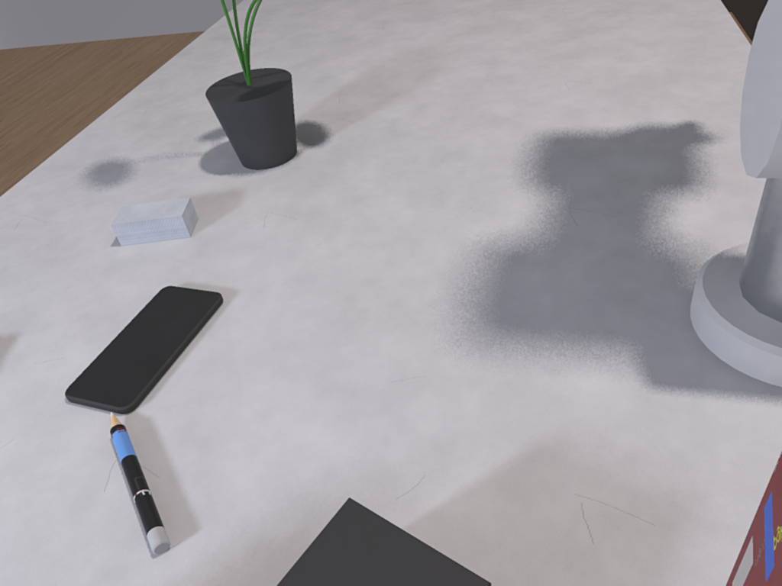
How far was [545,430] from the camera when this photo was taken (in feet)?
1.427

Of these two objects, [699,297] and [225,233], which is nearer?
[699,297]

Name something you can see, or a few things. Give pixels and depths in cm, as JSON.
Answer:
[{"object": "marker", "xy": [139, 488], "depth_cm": 43.1}]

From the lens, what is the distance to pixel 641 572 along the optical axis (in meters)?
0.352

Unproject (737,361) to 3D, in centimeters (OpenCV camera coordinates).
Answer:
(24.5, 4.8, 44.4)

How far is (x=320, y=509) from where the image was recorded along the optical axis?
0.412 meters

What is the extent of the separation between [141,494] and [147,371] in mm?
127

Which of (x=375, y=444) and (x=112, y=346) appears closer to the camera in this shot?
(x=375, y=444)

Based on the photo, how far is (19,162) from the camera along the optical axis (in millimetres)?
3357

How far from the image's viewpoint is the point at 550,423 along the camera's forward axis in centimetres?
43.9

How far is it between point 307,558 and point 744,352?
324mm

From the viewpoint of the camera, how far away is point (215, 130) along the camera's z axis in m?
0.927

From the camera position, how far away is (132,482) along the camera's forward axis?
0.436 meters

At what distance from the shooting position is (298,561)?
12.67 inches

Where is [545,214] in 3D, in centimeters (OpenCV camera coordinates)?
(15.7, -8.0, 63.8)

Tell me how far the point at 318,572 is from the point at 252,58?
105.1 cm

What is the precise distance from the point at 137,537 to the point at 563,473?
0.932ft

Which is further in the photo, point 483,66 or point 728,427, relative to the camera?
point 483,66
